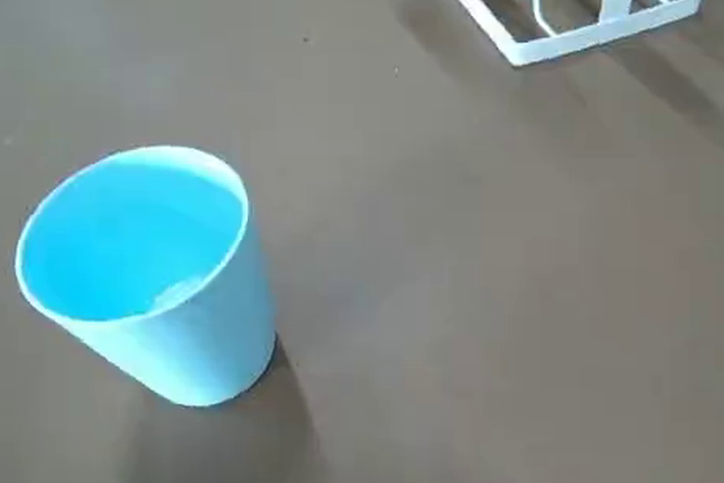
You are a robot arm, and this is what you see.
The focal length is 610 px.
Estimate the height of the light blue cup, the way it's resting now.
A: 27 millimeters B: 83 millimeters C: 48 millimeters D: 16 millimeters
B
